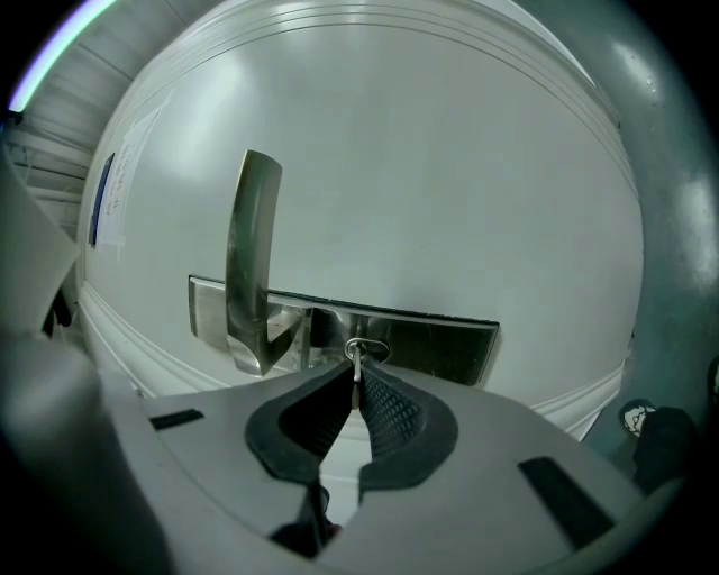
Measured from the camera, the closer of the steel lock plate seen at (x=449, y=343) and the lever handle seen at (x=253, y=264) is the lever handle.
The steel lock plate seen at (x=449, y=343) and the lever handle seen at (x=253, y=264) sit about sixteen centimetres from each other.
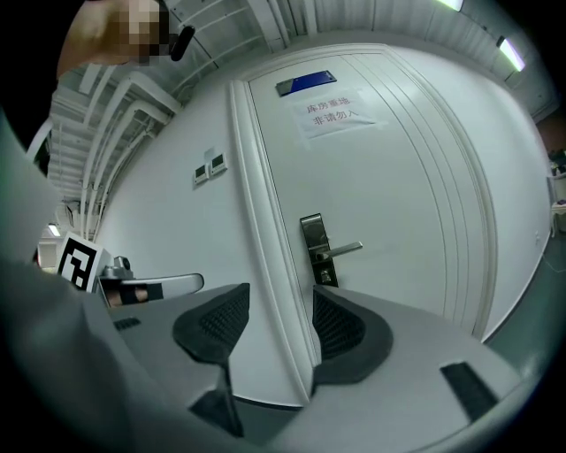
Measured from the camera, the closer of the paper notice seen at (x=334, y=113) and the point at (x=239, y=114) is the paper notice seen at (x=334, y=113).
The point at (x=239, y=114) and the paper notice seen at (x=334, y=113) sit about forty-three centimetres from each other.
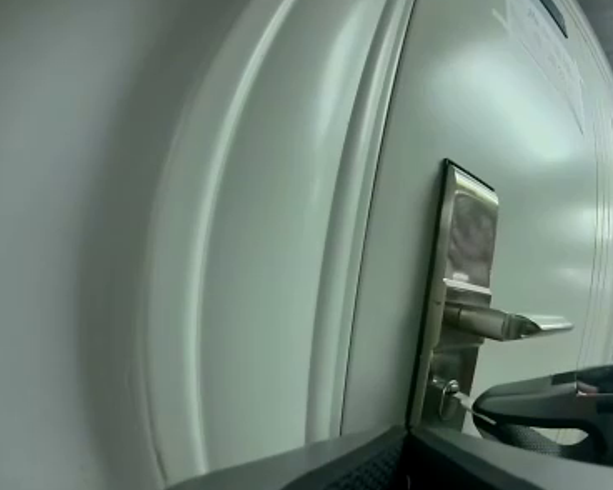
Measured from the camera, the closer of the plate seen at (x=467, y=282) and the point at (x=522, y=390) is the point at (x=522, y=390).
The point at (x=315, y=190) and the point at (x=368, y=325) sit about nine centimetres from each other.
